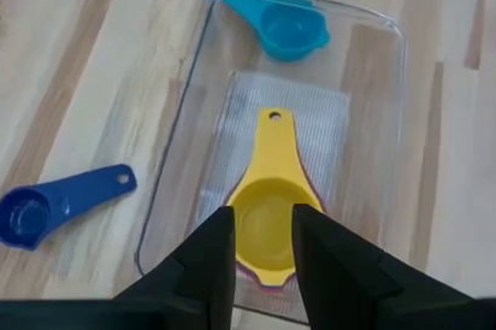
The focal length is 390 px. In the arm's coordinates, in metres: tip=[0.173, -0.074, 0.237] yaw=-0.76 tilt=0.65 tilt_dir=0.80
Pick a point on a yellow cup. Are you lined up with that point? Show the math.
Yellow cup: at (266, 217)
Where the gripper would land if lowered vertically: (235, 260)
Gap right in the picture: about 0.025 m
Gap up in the picture: about 0.033 m
Picture right, in the arm's axes = (cos(yaw), sin(yaw)) = (cos(-0.76), sin(-0.76)) = (0.725, -0.689)
Picture up, in the arm's axes = (-sin(yaw), cos(yaw)) = (0.689, 0.725)
Move = gap right * picture right + gap up * picture up = 0.025 * (0.725, -0.689) + 0.033 * (0.689, 0.725) = (0.041, 0.007) m
New position = tip + move = (0.173, -0.074) + (0.041, 0.007) = (0.214, -0.067) m
Distance to move = sqrt(0.041^2 + 0.007^2) = 0.042 m
Lined up (within 0.02 m)? 0.042 >= 0.02, so no
